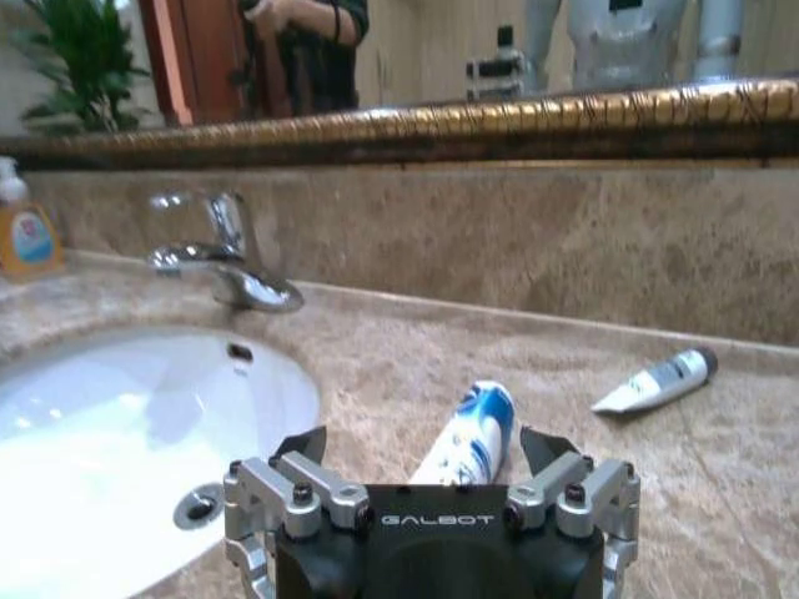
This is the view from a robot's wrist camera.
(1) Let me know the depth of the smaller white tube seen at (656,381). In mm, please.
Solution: 318 millimetres.
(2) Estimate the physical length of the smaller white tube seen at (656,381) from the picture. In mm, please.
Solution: Maybe 108 millimetres.
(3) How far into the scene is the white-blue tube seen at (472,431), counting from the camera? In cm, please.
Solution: I'd estimate 25.3 centimetres.
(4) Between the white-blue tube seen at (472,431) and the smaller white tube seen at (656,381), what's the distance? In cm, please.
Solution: Close to 16.9 centimetres.
